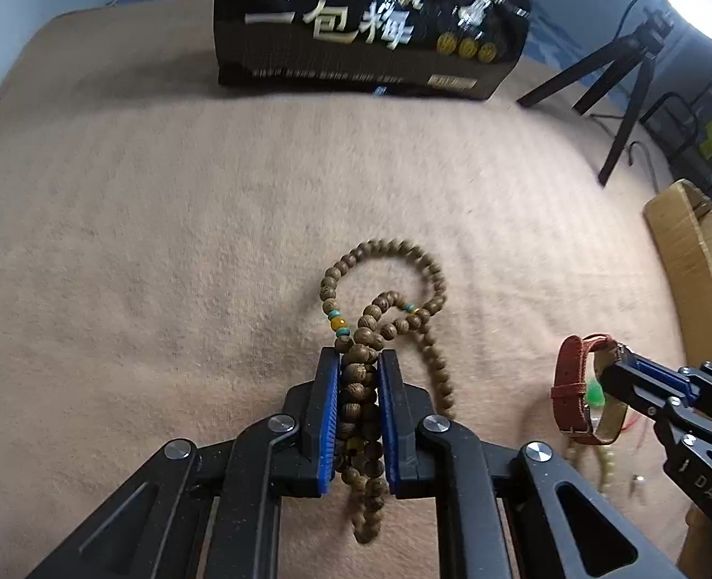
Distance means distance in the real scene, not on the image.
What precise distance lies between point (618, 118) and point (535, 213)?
15.80 inches

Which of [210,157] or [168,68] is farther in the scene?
[168,68]

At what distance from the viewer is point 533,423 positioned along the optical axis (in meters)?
0.156

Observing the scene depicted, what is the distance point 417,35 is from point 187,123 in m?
0.166

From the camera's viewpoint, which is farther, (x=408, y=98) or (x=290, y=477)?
(x=408, y=98)

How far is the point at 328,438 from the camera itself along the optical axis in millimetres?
80

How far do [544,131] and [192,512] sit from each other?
369 millimetres

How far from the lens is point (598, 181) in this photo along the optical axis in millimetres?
266

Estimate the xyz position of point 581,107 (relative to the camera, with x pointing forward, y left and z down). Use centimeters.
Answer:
(31.4, -29.1, -23.0)

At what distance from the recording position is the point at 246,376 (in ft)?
0.445

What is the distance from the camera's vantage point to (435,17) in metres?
0.174

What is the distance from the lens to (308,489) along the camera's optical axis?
66 millimetres

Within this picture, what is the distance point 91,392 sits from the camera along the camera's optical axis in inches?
4.44

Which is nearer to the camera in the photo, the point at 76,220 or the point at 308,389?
the point at 308,389

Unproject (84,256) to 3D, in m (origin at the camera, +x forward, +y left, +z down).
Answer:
(0.132, 0.140, -0.015)

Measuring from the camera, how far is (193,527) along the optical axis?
0.051 metres

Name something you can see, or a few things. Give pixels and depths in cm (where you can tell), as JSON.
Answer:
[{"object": "long brown wooden bead necklace", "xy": [382, 279]}, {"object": "watch", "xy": [573, 382], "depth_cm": 13.0}]

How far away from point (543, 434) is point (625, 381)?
0.056m
